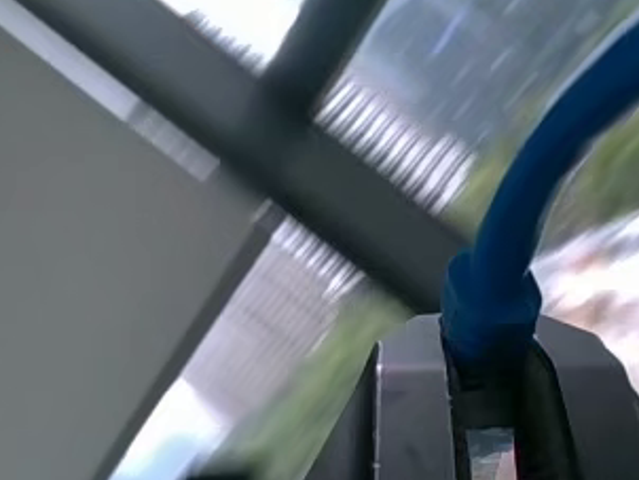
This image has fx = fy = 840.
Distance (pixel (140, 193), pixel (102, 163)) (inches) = 2.3
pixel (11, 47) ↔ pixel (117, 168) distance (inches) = 7.3
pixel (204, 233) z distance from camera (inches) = 41.9
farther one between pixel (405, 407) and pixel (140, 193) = pixel (140, 193)
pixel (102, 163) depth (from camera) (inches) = 41.9
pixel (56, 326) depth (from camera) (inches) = 44.2
